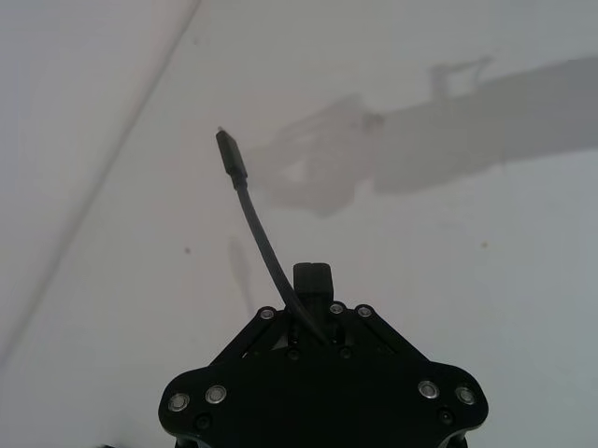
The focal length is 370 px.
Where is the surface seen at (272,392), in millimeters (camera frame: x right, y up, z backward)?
(-7, -48, -104)

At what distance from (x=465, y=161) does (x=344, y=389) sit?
0.18 metres

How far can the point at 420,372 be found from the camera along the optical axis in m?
0.11

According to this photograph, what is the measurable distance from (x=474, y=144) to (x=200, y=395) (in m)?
0.22

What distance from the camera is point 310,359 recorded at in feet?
0.38

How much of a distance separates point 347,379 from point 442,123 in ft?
0.67

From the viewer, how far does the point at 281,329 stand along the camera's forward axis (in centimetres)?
14.5

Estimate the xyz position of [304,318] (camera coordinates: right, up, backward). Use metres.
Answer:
(0.002, -0.037, -0.146)

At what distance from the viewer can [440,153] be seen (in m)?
0.24

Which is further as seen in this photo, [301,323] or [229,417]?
[301,323]

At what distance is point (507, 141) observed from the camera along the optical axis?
0.760ft

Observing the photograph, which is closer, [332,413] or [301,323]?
[332,413]

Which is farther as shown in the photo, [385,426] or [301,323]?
[301,323]

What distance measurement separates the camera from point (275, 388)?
0.346 ft

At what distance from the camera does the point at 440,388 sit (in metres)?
0.11

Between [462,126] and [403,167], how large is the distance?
48 millimetres

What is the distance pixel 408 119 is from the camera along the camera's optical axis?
263 millimetres

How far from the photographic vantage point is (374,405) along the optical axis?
0.10m

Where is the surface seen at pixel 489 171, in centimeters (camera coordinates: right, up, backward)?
(11.9, 3.4, -22.8)

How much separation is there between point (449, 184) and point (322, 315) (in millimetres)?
135

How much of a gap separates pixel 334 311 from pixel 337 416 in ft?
0.18
